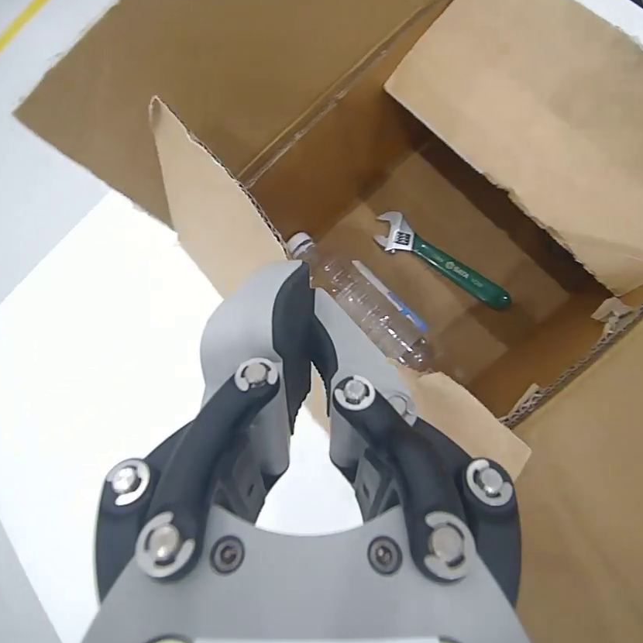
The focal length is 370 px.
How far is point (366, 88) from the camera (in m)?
0.28
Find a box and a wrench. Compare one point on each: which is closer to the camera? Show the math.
Box: at (339, 56), depth ≈ 24.4 cm
Wrench: at (401, 238), depth ≈ 38.9 cm
Depths: 24.4 < 38.9
Answer: box
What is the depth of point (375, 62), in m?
0.26
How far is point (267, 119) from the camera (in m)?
0.25
